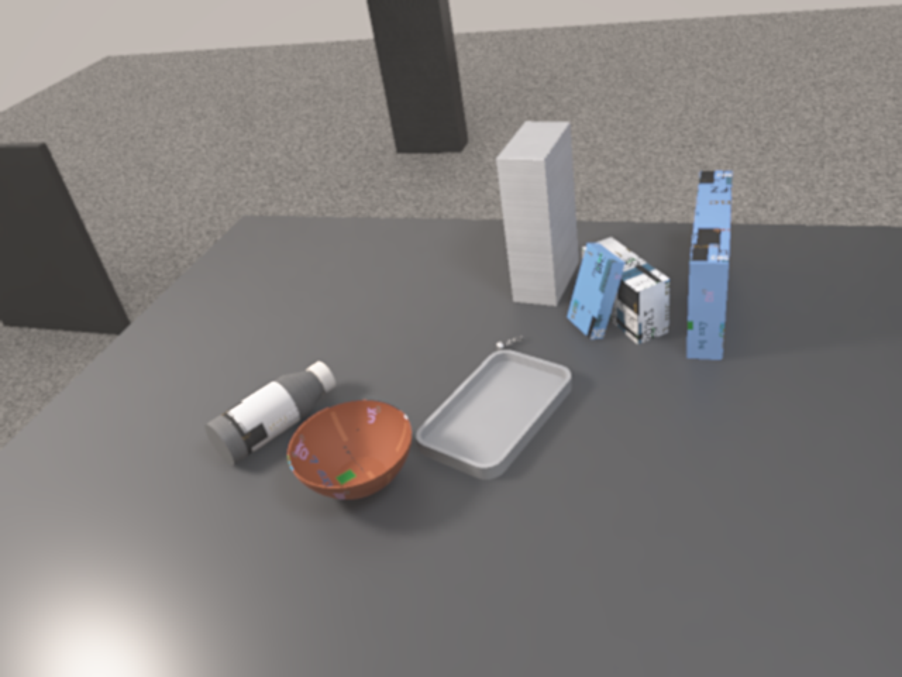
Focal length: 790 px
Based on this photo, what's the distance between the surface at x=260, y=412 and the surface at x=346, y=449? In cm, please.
8.6 cm

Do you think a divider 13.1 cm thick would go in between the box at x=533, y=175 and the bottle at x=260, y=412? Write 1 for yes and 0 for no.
1

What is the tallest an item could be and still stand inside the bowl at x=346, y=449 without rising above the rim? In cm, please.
4.2 cm

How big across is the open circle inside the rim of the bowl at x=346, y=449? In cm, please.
10.2 cm

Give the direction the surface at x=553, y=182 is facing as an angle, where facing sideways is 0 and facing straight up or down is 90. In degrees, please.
0 deg

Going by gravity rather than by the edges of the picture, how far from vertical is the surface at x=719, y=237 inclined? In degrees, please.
90 deg

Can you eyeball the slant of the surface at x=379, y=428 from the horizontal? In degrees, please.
54 deg

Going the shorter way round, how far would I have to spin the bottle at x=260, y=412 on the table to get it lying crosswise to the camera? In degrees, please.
44 deg

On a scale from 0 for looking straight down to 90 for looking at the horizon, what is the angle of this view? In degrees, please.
54 deg

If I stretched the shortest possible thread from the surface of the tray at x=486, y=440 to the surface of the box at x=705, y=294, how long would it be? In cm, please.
11.3 cm

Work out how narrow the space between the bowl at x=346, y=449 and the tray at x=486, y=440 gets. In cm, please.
1.6 cm

